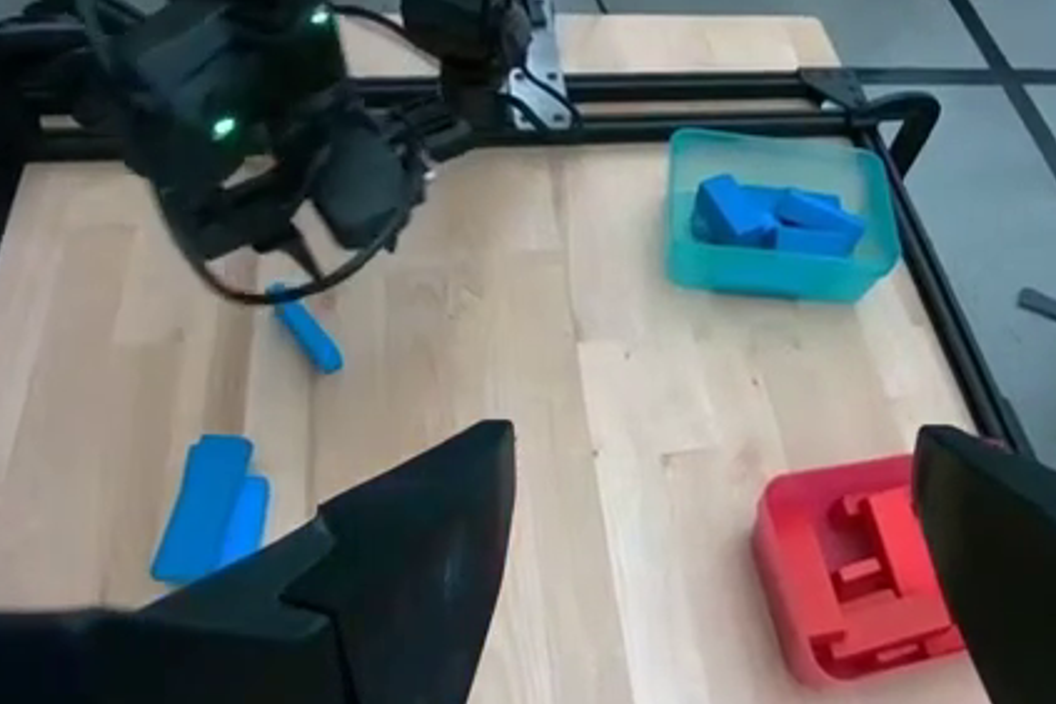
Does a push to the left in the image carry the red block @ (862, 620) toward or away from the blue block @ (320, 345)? toward
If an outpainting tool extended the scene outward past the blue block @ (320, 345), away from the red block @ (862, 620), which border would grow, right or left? left
